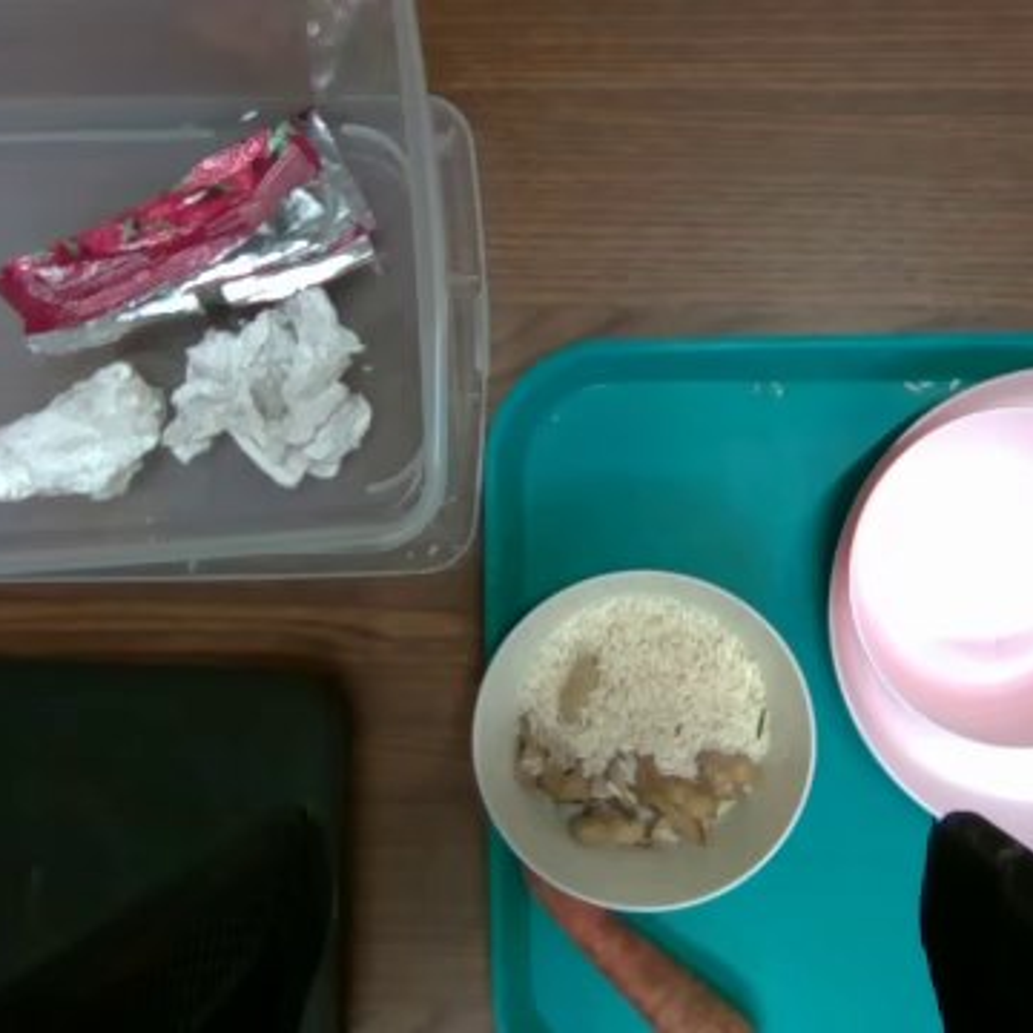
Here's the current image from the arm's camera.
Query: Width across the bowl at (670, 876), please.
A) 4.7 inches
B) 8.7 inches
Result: A
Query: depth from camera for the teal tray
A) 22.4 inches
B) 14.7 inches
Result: B
